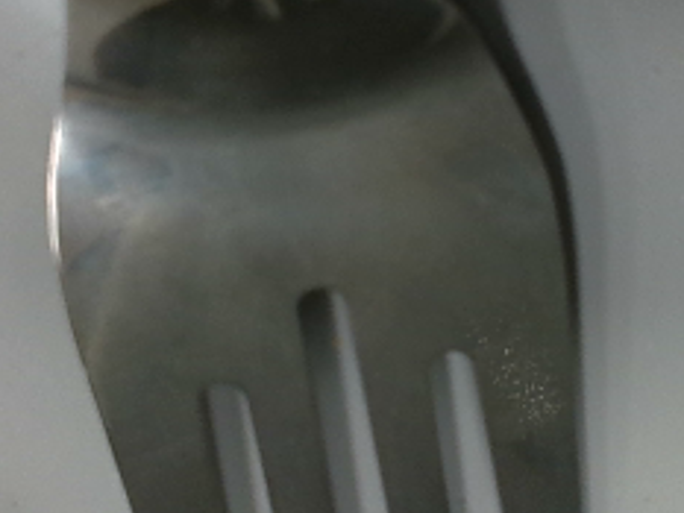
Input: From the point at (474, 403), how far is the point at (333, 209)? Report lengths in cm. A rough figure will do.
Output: The point at (333, 209) lies at a distance from the point at (474, 403) of about 2 cm.
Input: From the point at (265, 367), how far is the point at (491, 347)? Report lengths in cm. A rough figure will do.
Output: The point at (491, 347) lies at a distance from the point at (265, 367) of about 2 cm.
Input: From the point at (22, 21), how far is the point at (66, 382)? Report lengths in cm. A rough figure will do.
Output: The point at (66, 382) lies at a distance from the point at (22, 21) of about 3 cm.
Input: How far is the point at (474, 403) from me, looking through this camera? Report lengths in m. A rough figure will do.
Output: The point at (474, 403) has a depth from the camera of 0.08 m.
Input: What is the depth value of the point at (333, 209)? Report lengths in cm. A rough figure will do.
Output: Along the camera's viewing axis, the point at (333, 209) is 7 cm out.
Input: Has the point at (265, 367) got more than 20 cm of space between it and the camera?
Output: no
